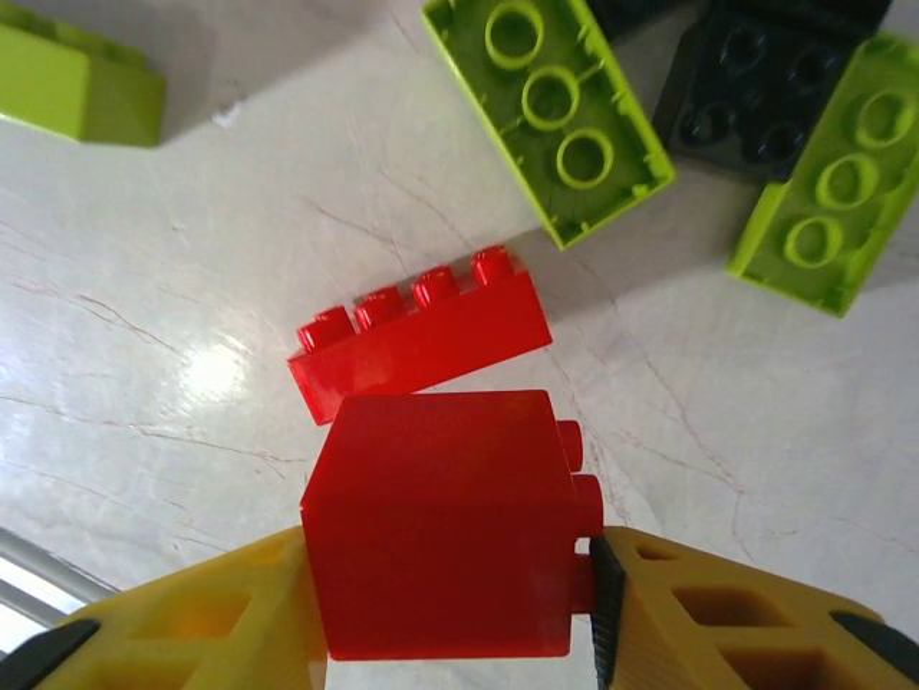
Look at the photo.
**Question:** If a banner gradually covered the image from the top down, which of the red lego @ column 445, row 509 or the long lime green brick @ column 534, row 63 would be hidden first?
**Answer:** the long lime green brick

**Question:** With only the camera's flash lighting them and equally reflective surfaces, which should I tell someone will look brighter, the long lime green brick @ column 534, row 63 or the red lego @ column 445, row 509?
**Answer:** the red lego

**Question:** If you rotated this photo by 180 degrees, would the long lime green brick @ column 534, row 63 be the lower of the two, compared with the red lego @ column 445, row 509?
**Answer:** yes

